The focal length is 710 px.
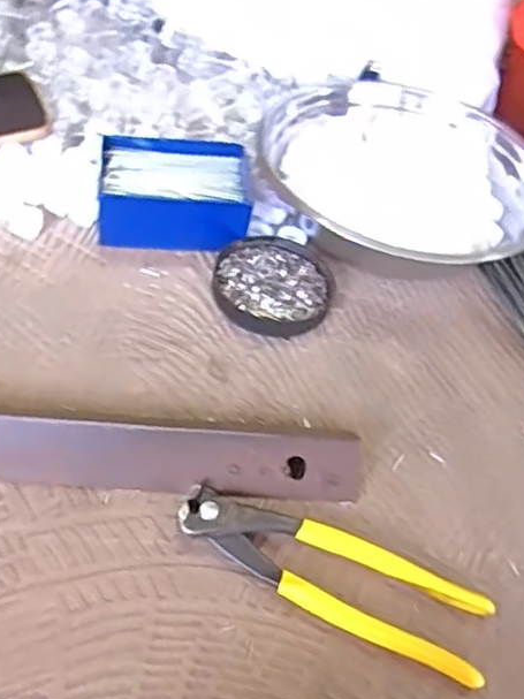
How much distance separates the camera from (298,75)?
2.235 feet

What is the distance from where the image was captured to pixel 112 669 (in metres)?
0.330

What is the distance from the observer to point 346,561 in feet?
1.274

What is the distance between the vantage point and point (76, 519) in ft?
1.229

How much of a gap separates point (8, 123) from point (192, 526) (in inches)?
15.08

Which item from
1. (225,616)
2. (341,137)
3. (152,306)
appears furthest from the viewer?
(341,137)

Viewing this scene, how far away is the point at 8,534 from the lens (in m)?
0.362

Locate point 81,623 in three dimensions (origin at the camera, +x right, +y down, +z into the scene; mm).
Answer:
(-88, 133, 341)

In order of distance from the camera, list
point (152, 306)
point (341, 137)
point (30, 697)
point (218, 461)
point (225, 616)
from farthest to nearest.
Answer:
point (341, 137)
point (152, 306)
point (218, 461)
point (225, 616)
point (30, 697)

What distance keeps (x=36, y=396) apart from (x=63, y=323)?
64mm

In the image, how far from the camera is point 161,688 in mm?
328

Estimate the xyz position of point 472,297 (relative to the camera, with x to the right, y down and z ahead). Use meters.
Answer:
(0.159, -0.039, 0.550)

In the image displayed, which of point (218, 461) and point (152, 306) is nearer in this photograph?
point (218, 461)

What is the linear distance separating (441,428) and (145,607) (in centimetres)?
21.8

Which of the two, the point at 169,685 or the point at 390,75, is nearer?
the point at 169,685

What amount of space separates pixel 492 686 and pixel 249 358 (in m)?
0.230

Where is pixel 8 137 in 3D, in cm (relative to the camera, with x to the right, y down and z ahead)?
(-19.6, -16.4, 53.5)

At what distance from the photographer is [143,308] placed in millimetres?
482

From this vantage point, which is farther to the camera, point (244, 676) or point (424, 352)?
point (424, 352)

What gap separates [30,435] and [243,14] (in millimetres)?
503

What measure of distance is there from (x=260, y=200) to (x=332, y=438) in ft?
0.743

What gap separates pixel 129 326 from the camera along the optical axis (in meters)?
0.469

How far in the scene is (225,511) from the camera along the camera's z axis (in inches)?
14.84
